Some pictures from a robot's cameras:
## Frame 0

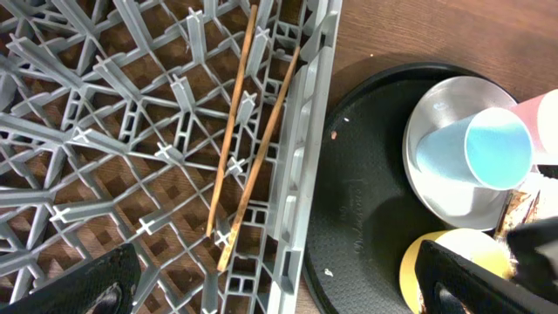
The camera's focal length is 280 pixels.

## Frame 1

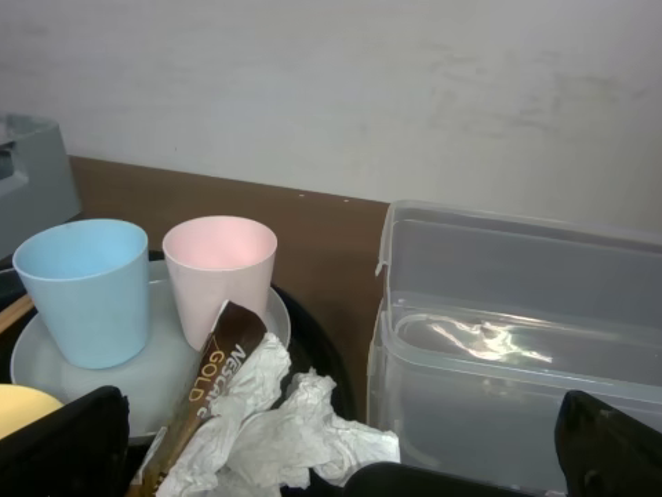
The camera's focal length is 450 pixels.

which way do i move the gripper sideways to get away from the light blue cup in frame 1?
right
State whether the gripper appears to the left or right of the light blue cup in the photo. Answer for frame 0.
left
